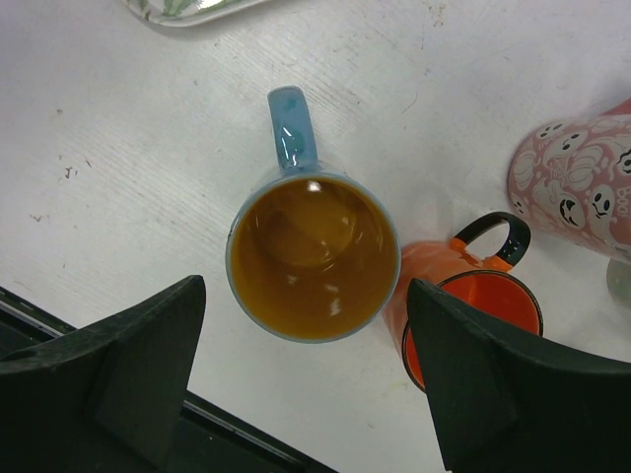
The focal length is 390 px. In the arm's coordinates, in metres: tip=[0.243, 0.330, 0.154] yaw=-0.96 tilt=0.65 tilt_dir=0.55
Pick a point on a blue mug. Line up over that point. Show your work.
Blue mug: pixel (314, 250)
Spot straight below the gripper: (299, 218)
Offset right in the picture ≈ 0.011 m
Offset up in the picture ≈ -0.025 m
Picture right, in the arm's axes = (cos(yaw), sin(yaw)) = (cos(-0.96), sin(-0.96)) = (0.574, -0.819)
Picture up, in the arm's axes = (-sin(yaw), cos(yaw)) = (0.819, 0.574)
Move = offset right × picture right + offset up × picture up = 0.011 × (0.574, -0.819) + (-0.025) × (0.819, 0.574) = (-0.014, -0.023) m
Goal = tip + move = (0.243, 0.330) + (-0.014, -0.023) = (0.229, 0.307) m
Length of the move = √((-0.014)² + (-0.023)²) = 0.027 m
Lined up to begin with (within 0.02 m)? 0.027 ≥ 0.02, so no
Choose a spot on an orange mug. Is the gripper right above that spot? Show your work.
Orange mug: pixel (505, 293)
Spot straight below the gripper: (299, 218)
Offset right in the picture ≈ 0.134 m
Offset up in the picture ≈ -0.041 m
Picture right, in the arm's axes = (cos(yaw), sin(yaw)) = (cos(-0.96), sin(-0.96)) = (0.574, -0.819)
Picture up, in the arm's axes = (-sin(yaw), cos(yaw)) = (0.819, 0.574)
Move = offset right × picture right + offset up × picture up = 0.134 × (0.574, -0.819) + (-0.041) × (0.819, 0.574) = (0.043, -0.133) m
Goal = tip + move = (0.243, 0.330) + (0.043, -0.133) = (0.286, 0.197) m
Length of the move = √(0.043² + (-0.133)²) = 0.140 m
Lined up (within 0.02 m)? 0.140 ≥ 0.02, so no
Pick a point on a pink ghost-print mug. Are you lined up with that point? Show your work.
Pink ghost-print mug: pixel (570, 168)
Spot straight below the gripper: (299, 218)
Offset right in the picture ≈ 0.159 m
Offset up in the picture ≈ 0.041 m
Picture right, in the arm's axes = (cos(yaw), sin(yaw)) = (cos(-0.96), sin(-0.96)) = (0.574, -0.819)
Picture up, in the arm's axes = (-sin(yaw), cos(yaw)) = (0.819, 0.574)
Move = offset right × picture right + offset up × picture up = 0.159 × (0.574, -0.819) + 0.041 × (0.819, 0.574) = (0.125, -0.107) m
Goal = tip + move = (0.243, 0.330) + (0.125, -0.107) = (0.368, 0.223) m
Length of the move = √(0.125² + (-0.107)²) = 0.165 m
Lined up (within 0.02 m)? 0.165 ≥ 0.02, so no
